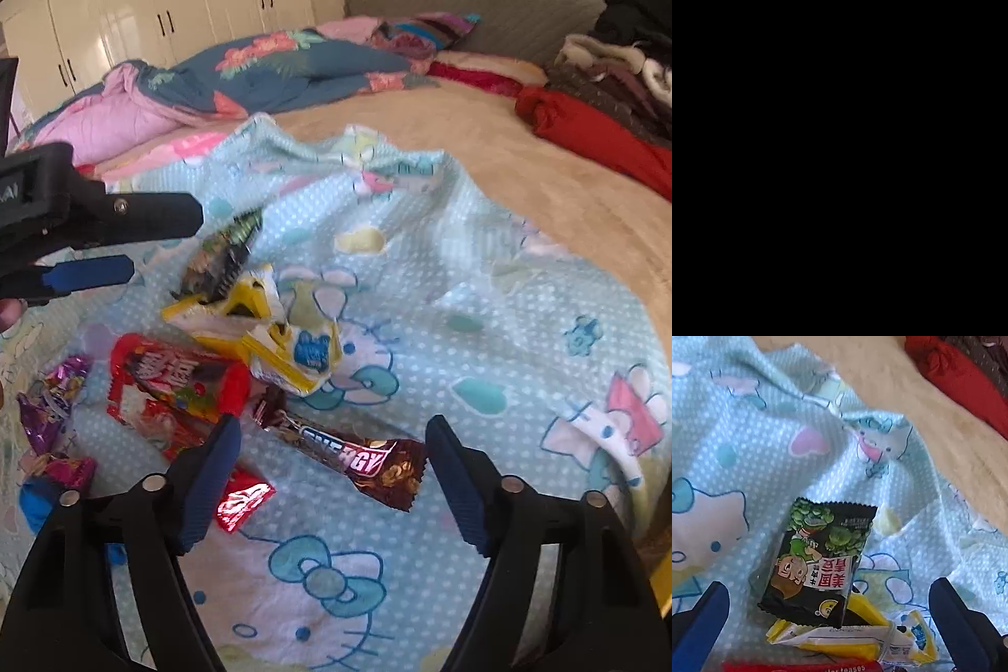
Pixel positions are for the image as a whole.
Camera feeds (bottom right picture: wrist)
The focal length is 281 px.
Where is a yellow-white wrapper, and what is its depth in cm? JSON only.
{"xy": [849, 635], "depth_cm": 15.7}
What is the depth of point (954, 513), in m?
0.273
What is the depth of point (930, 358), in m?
0.543
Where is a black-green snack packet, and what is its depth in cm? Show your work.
Position in the image: (819, 558)
Edge pixels: (779, 548), (856, 571)
Size in the image = √((856 - 779)² + (571 - 548)²) = 80 px
Physical size ≈ 4.4 cm
Depth = focal length · physical size / size in the image = 281 · 4.4 / 80 = 15.5 cm
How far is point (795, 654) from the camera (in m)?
0.151
